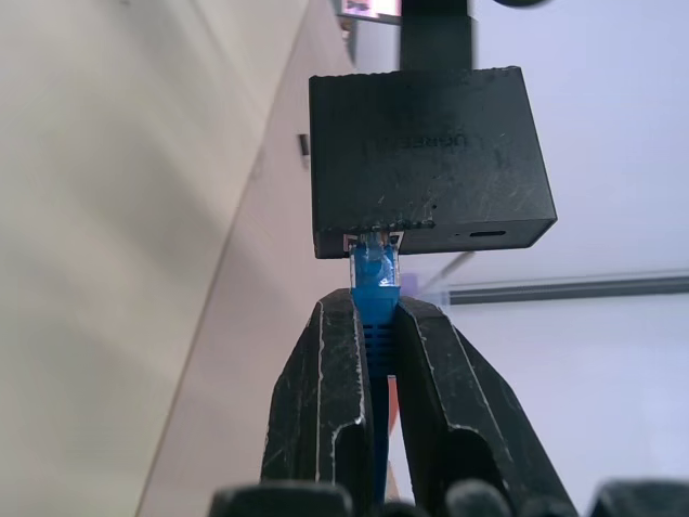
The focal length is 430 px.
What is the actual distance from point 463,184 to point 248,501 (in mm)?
78

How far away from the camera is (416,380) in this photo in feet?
0.23

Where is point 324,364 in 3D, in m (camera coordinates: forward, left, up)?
(0.067, 0.003, -0.017)

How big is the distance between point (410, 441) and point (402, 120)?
0.236ft

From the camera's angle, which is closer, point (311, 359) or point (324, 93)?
point (311, 359)

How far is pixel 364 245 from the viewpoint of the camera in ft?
0.33

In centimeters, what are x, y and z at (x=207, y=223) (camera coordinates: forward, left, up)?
(25.1, 8.1, 2.0)

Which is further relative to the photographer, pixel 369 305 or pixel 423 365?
pixel 369 305

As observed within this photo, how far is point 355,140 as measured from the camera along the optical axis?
10.2 centimetres

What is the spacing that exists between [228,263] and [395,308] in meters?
0.19

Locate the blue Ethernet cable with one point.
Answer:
[373, 276]

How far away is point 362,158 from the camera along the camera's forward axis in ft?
0.33

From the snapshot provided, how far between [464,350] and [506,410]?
0.045 ft

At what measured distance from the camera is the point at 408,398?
0.07 meters

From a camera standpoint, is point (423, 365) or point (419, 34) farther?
point (419, 34)

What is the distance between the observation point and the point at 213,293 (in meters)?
0.25

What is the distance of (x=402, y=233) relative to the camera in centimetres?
9.9

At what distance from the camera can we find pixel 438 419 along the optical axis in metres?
0.06
